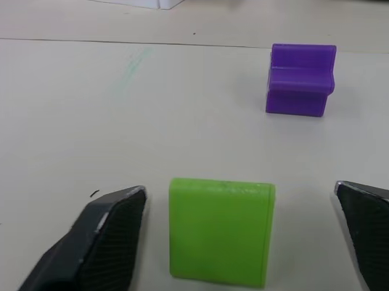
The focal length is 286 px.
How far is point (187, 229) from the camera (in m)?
0.083
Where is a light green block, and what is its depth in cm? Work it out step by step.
Location: (221, 232)
Opposite edges: (169, 227), (270, 236)
Size in the image = sqrt((270 - 169)^2 + (236 - 227)^2) = 101 px
True size: about 2.9 cm
Depth = focal length * true size / size in the image = 286 * 2.9 / 101 = 8.2 cm
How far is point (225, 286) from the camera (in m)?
0.086
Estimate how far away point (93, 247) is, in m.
0.061
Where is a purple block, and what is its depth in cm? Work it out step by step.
Location: (301, 80)
Opposite edges: (298, 114), (304, 44)
Size in the image = sqrt((304 - 298)^2 + (114 - 44)^2) = 70 px
True size: about 3.4 cm
Depth = focal length * true size / size in the image = 286 * 3.4 / 70 = 13.9 cm
